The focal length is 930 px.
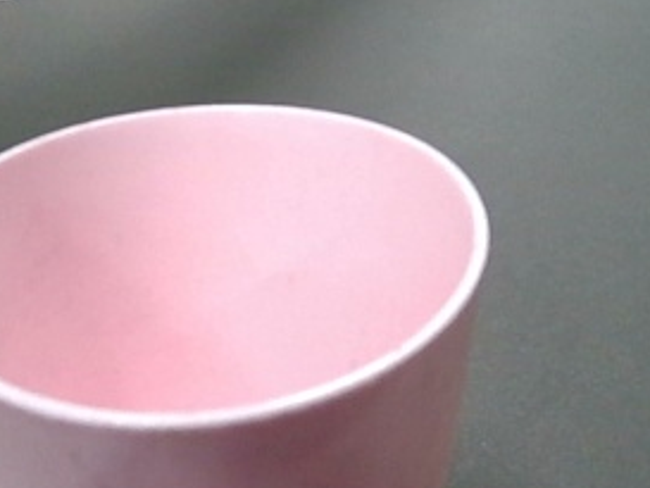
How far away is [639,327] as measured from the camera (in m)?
0.239

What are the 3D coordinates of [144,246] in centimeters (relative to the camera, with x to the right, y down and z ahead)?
(-2.9, 0.0, 14.7)

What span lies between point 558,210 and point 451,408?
0.661ft

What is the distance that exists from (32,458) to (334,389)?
3.1 cm

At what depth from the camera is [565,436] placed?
0.201 meters

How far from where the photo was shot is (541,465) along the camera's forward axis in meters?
0.193

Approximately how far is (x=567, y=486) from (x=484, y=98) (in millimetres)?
232

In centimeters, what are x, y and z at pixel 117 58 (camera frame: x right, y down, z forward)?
(-10.1, -9.0, 44.9)

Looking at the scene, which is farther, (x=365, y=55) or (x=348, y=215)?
(x=365, y=55)

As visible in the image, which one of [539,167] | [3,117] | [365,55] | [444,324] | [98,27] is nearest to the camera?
[444,324]

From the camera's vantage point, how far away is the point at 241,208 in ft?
0.485

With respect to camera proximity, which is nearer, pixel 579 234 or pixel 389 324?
pixel 389 324

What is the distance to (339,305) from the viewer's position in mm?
146

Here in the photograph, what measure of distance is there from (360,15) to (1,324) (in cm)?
41.7

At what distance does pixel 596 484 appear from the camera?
18.8 cm

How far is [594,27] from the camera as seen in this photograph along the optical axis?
489 millimetres

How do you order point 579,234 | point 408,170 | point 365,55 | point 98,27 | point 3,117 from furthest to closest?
point 98,27, point 365,55, point 3,117, point 579,234, point 408,170

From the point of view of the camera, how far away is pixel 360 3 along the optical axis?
0.538 meters

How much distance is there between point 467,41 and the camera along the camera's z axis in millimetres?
466

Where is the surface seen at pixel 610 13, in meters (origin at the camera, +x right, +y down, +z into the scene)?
(0.156, -0.126, 0.513)

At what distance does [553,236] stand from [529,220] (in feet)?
0.041

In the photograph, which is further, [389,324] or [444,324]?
[389,324]

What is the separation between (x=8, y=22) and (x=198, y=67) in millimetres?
146
